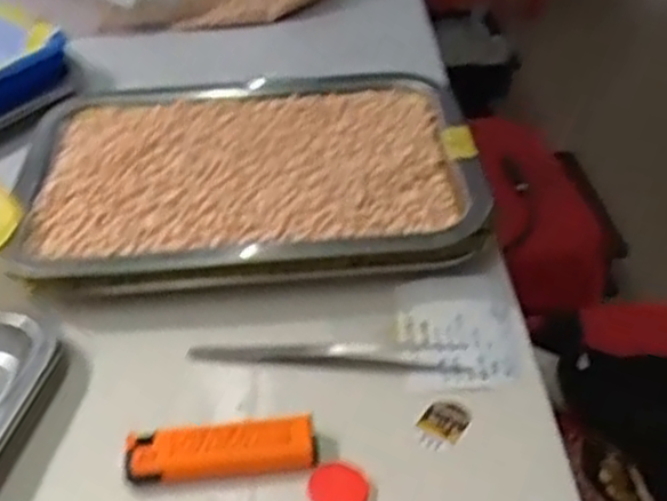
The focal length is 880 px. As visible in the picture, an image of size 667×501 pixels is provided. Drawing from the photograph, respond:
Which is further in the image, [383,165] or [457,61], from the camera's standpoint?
[457,61]

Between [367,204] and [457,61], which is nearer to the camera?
[367,204]

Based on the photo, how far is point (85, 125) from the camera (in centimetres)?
55.9

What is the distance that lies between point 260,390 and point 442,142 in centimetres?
19.3

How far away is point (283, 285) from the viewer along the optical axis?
1.493 feet

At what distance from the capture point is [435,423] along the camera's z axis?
0.398m

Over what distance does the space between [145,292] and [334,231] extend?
0.102 metres

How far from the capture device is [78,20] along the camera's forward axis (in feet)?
2.326

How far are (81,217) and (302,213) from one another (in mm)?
120

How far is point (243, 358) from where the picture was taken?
0.430m

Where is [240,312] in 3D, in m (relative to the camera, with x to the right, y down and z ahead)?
(-0.047, 0.032, 0.450)

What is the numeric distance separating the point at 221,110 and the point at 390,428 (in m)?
0.256

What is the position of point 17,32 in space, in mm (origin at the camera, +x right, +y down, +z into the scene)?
(-227, -156, 633)

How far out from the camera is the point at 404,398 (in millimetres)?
406

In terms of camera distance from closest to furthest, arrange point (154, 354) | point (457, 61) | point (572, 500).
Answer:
point (572, 500) → point (154, 354) → point (457, 61)

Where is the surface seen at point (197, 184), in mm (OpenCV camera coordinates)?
(-78, -38, 505)

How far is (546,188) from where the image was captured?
1.218 metres

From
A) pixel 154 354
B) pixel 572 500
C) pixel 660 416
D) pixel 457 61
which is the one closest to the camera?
pixel 572 500

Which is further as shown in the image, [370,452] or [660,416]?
[660,416]

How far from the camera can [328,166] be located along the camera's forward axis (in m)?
0.508

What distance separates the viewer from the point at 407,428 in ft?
1.295

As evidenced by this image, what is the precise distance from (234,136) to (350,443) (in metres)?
0.236

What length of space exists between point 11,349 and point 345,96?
0.856 ft
